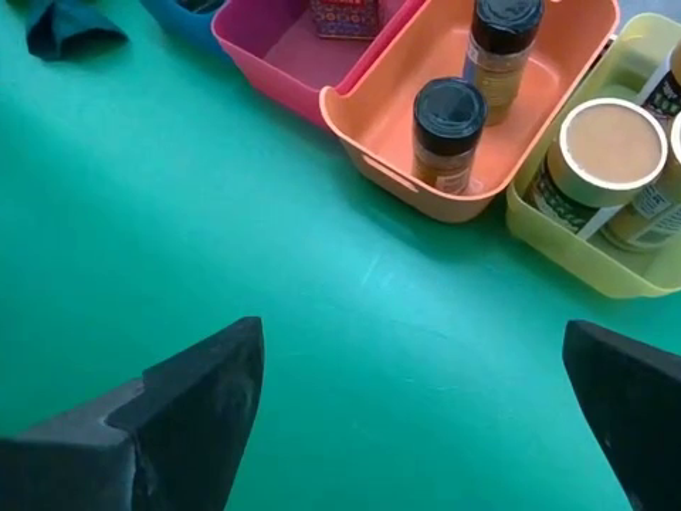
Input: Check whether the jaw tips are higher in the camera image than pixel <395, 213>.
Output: No.
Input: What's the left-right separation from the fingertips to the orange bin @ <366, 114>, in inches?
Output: Left by 0.7 inches.
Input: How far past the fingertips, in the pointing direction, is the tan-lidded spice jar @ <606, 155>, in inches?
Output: 6.3 inches.
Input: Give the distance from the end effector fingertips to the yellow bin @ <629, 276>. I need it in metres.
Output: 0.228 metres.
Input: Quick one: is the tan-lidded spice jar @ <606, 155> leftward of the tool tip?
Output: No.
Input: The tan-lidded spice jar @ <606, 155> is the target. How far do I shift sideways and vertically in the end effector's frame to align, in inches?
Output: Right by 4.6 inches, up by 0.8 inches.
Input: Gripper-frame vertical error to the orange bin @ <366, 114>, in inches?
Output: Up by 1.4 inches.
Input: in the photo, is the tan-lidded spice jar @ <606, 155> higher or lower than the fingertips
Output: Higher.
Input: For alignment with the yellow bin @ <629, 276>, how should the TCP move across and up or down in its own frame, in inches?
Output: Right by 5.8 inches, down by 2.1 inches.
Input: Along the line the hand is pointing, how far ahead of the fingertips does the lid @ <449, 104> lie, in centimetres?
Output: 19.3 centimetres.
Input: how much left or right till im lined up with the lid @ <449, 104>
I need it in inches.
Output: Right by 1.3 inches.
